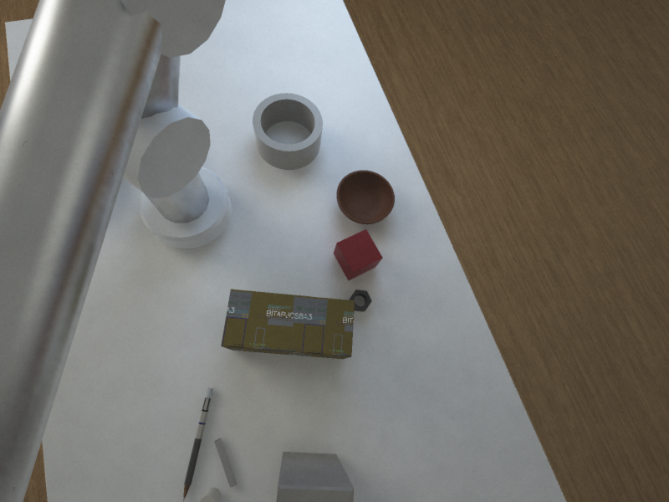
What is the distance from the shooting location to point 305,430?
425mm

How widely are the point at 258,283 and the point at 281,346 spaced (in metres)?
0.119

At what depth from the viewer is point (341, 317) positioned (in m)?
0.398

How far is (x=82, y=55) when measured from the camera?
197 mm

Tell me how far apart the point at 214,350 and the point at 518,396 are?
0.392 meters

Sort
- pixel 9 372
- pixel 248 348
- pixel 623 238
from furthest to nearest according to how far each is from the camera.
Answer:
pixel 623 238 > pixel 248 348 > pixel 9 372

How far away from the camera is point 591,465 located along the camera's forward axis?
1.168 m

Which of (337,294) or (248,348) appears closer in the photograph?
(248,348)

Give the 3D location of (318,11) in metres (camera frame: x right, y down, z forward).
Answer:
(-0.029, -0.429, 0.643)

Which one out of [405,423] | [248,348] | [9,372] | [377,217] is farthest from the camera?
[377,217]

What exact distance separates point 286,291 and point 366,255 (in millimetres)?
117

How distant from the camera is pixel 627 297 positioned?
1375 mm

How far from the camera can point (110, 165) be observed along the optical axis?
0.706 feet

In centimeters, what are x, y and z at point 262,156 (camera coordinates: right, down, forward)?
(-10.7, -14.0, 53.0)

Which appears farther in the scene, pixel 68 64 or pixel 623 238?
pixel 623 238

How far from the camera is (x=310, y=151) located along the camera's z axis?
0.513 meters

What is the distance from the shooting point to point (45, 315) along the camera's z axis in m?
0.195

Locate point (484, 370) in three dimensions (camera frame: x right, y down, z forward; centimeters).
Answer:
(19.7, 15.6, 47.0)

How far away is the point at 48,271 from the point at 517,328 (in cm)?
138.9

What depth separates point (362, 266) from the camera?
45.2 cm

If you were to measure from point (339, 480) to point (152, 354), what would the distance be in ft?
0.871

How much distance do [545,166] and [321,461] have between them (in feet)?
5.192
